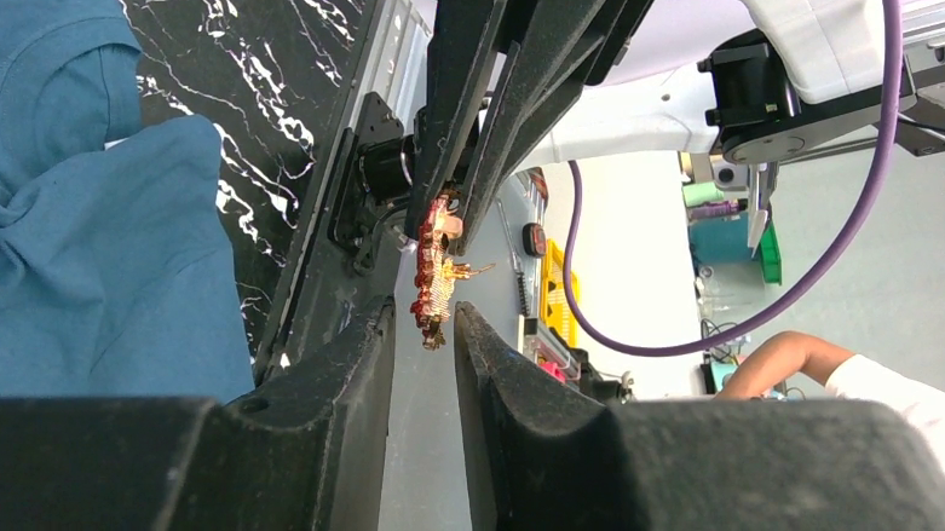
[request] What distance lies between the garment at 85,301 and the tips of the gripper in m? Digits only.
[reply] 0.218
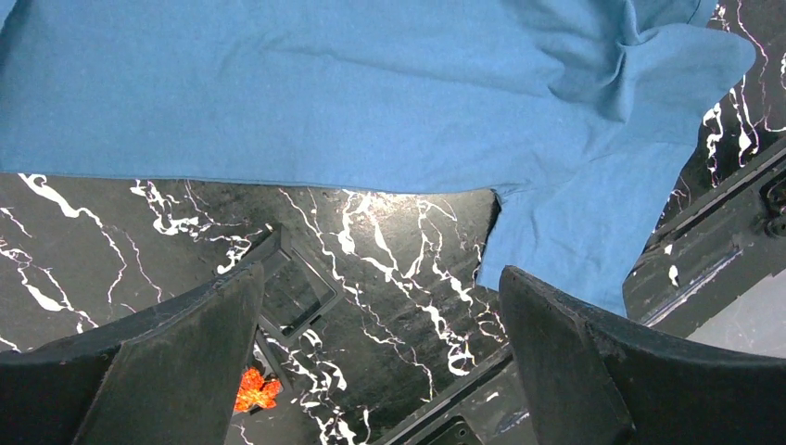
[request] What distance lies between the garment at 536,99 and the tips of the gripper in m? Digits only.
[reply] 0.268
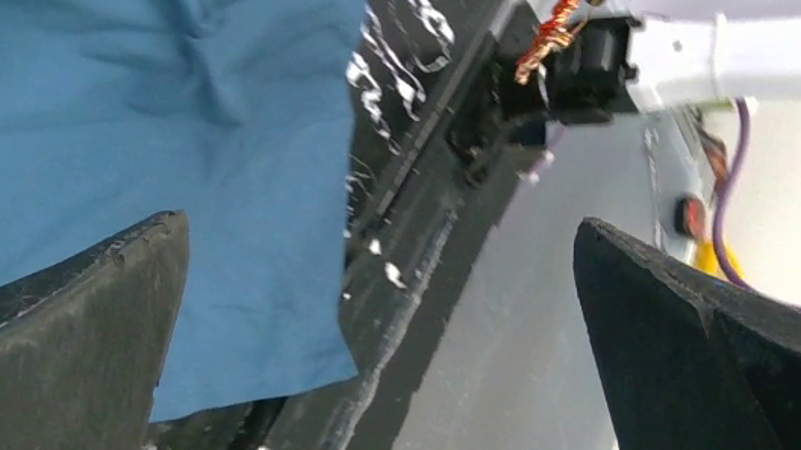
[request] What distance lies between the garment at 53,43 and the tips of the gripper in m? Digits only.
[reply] 0.278
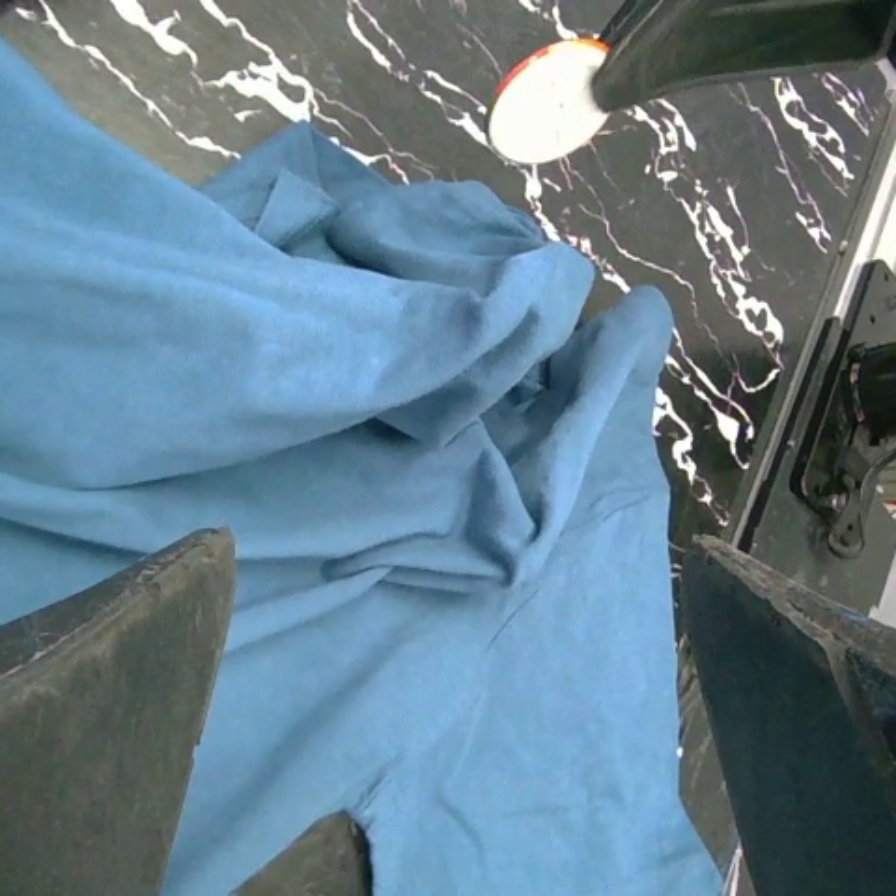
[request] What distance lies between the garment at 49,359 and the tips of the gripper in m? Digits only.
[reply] 0.131
